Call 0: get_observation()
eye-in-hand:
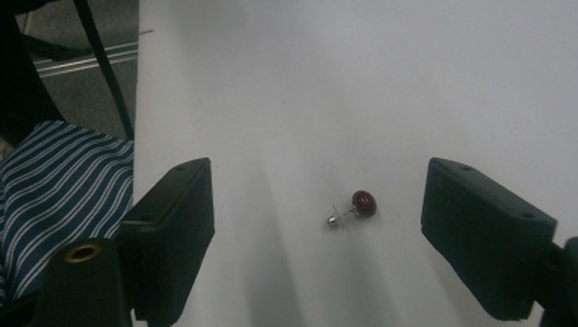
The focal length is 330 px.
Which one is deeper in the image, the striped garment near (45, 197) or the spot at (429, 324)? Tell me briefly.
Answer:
That would be the striped garment near (45, 197).
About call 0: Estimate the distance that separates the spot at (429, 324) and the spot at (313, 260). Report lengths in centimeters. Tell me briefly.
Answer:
approx 4.5 centimetres
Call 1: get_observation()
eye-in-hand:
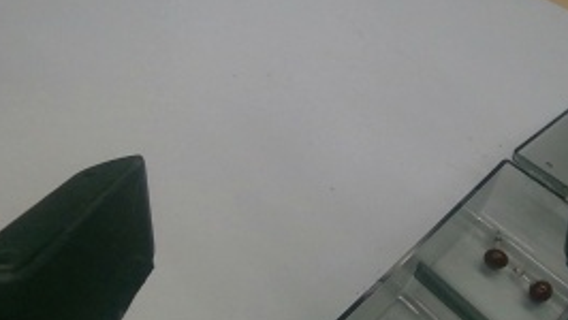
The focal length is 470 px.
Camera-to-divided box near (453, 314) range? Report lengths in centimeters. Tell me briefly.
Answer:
Depth: 21.0 centimetres.
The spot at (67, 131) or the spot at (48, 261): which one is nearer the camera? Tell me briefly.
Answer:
The spot at (48, 261) is nearer the lens.
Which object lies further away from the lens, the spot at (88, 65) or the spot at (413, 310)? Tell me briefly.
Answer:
The spot at (88, 65), I'd say.
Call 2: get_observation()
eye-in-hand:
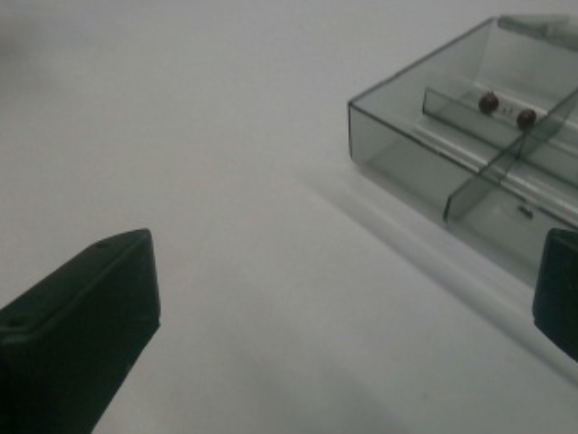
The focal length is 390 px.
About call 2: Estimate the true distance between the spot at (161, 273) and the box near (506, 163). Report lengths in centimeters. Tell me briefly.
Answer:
About 17.3 centimetres.
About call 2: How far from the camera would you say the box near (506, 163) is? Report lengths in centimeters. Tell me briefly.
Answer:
About 18.6 centimetres.
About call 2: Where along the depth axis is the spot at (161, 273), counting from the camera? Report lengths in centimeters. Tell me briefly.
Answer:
The depth is 18.5 centimetres.
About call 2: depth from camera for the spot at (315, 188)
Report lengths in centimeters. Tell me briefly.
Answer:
It's 21.1 centimetres away.
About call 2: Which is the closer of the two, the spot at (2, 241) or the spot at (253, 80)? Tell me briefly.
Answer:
The spot at (2, 241) is closest.
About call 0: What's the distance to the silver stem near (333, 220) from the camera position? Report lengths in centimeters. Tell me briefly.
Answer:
Depth: 13.6 centimetres.
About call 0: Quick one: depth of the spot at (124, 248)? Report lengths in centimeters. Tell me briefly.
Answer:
Estimated at 6.3 centimetres.
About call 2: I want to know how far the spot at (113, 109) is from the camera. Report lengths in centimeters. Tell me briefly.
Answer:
Around 28.5 centimetres.
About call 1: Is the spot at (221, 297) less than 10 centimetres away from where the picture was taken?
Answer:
No
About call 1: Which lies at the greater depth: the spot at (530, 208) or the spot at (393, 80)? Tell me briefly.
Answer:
My answer is the spot at (393, 80).
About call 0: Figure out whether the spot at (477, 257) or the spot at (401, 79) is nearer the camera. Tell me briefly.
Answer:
Closer: the spot at (477, 257)
